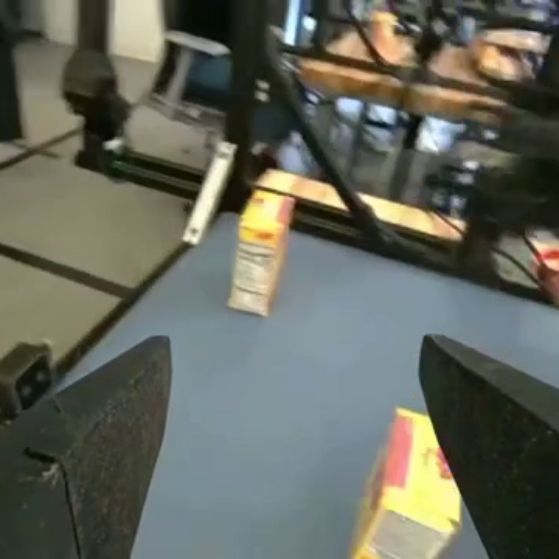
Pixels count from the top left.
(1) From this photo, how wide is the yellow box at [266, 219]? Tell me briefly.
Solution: 1.9 in wide.
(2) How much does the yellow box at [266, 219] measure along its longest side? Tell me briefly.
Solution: Around 5.4 in long.
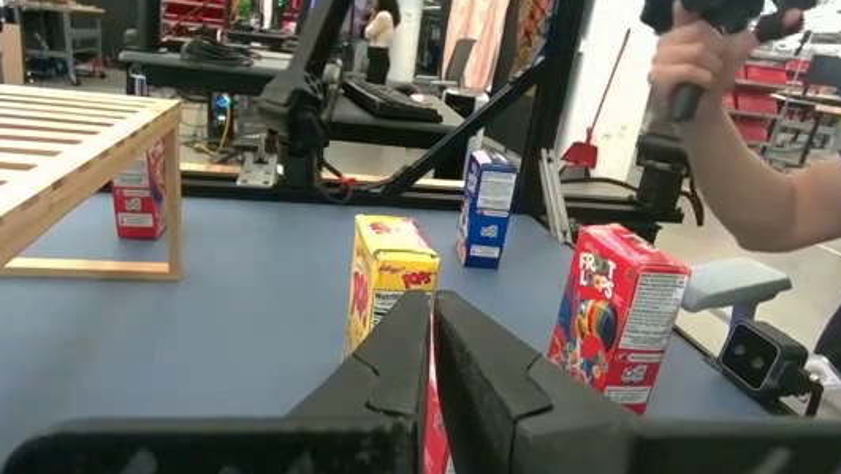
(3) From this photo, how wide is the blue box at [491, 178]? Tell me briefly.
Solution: 2.1 in wide.
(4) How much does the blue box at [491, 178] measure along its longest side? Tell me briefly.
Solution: Around 5.4 in long.
